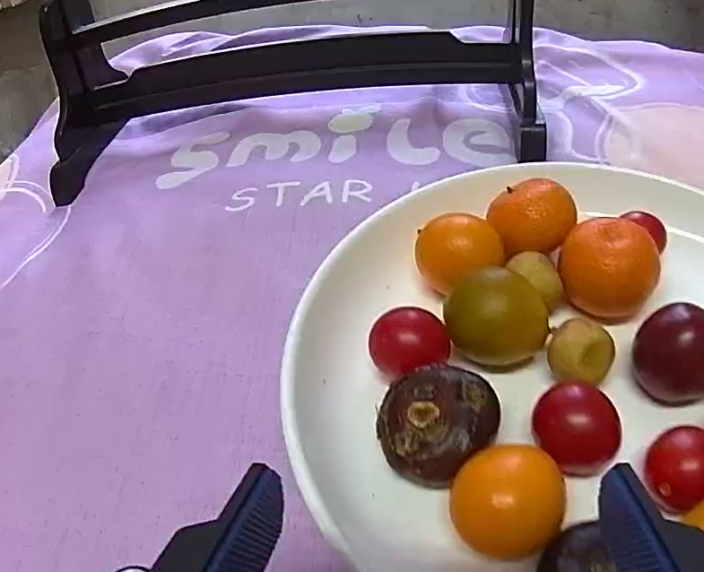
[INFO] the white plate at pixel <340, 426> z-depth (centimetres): 19.4
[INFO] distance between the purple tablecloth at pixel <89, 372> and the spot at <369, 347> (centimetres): 13.9
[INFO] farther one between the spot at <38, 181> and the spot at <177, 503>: spot at <38, 181>
